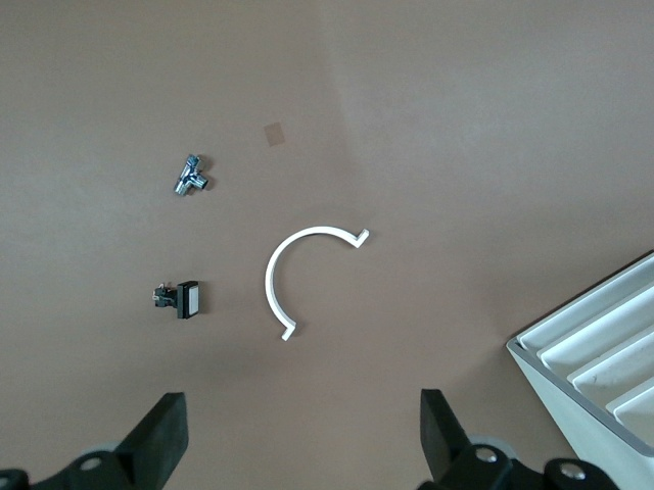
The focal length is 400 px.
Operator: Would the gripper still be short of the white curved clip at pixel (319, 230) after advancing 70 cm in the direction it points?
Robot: nope
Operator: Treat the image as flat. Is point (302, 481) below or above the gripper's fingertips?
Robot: below
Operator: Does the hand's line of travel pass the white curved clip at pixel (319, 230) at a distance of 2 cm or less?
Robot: nope
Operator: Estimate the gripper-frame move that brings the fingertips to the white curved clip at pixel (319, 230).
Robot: left: 0.6 cm, up: 5.4 cm, forward: 41.3 cm
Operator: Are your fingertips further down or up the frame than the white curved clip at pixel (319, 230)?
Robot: down
